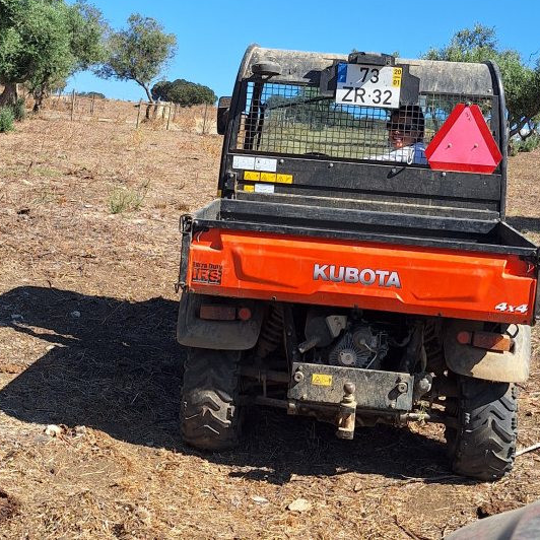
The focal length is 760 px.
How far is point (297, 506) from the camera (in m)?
4.004
